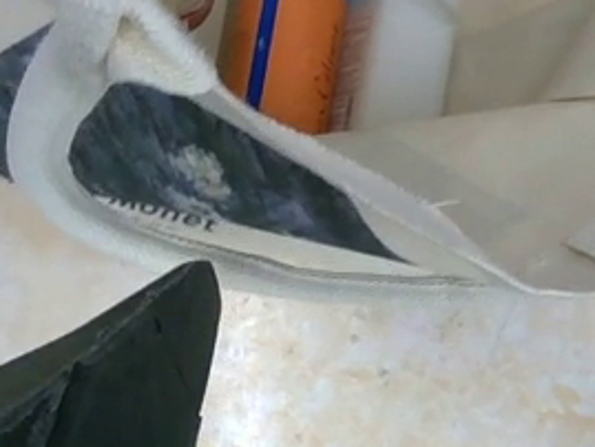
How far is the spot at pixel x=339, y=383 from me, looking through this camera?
0.503 metres
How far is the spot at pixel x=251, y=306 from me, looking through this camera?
0.481 metres
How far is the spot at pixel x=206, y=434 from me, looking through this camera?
0.473 metres
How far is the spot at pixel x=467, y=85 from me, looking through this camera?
0.442 metres
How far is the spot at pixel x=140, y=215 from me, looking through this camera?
0.303 metres
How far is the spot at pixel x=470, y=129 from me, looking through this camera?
0.336 metres
